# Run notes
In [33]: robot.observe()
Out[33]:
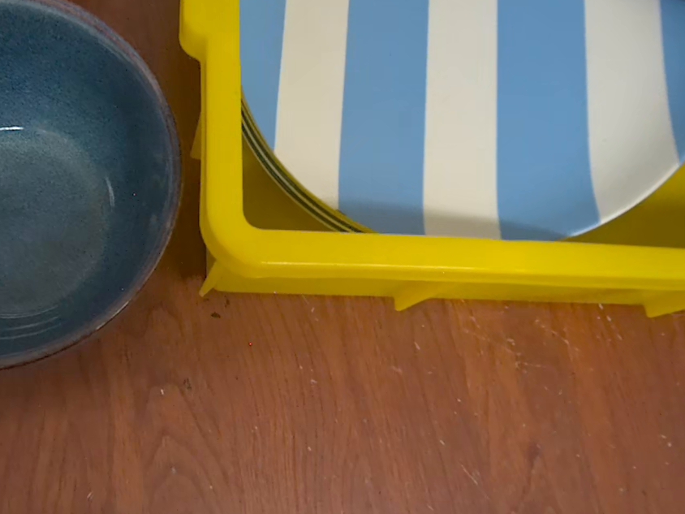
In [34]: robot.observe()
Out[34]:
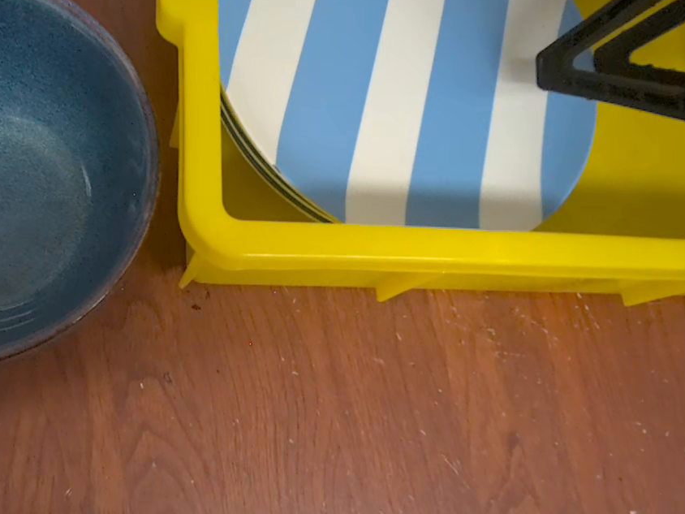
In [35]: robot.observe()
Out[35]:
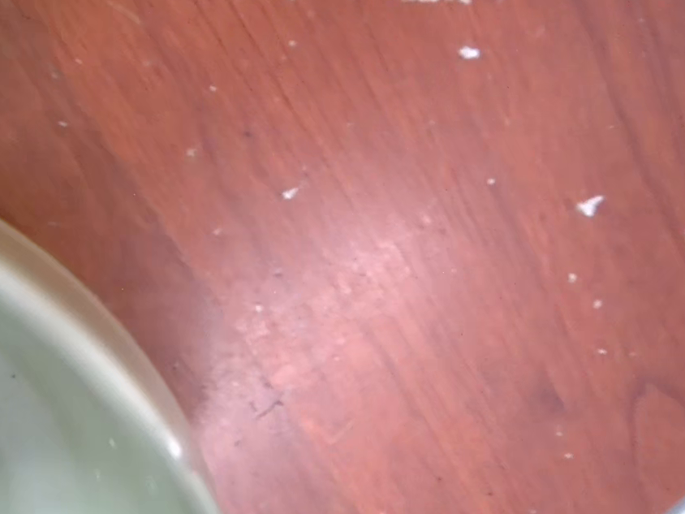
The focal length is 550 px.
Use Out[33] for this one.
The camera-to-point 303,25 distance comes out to 26 centimeters.
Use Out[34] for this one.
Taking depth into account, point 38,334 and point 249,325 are 11 centimeters apart.
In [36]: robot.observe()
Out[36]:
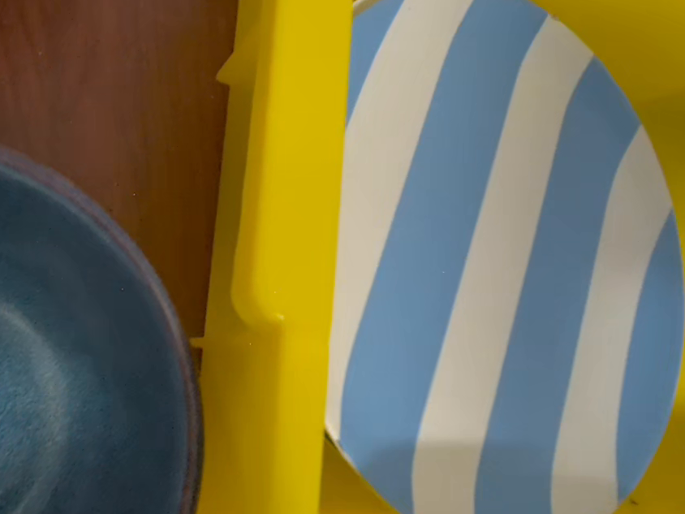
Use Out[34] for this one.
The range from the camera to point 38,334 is 16 centimeters.
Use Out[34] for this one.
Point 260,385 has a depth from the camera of 26 centimeters.
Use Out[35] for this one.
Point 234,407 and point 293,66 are 8 centimeters apart.
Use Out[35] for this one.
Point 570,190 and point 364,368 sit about 8 centimeters from each other.
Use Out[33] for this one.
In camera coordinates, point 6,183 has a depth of 23 centimeters.
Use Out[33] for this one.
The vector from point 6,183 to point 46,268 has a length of 4 centimeters.
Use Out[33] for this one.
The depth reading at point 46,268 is 23 centimeters.
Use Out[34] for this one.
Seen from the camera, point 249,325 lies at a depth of 26 centimeters.
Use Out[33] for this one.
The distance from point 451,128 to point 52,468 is 22 centimeters.
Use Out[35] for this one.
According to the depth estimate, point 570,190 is 17 centimeters from the camera.
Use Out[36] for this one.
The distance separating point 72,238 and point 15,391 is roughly 6 centimeters.
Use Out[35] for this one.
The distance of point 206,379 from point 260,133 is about 6 centimeters.
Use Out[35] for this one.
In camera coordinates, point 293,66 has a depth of 13 centimeters.
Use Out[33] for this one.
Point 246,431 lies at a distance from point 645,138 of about 21 centimeters.
